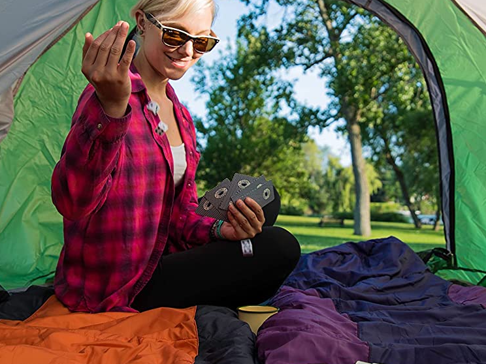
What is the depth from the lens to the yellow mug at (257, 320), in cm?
165.8
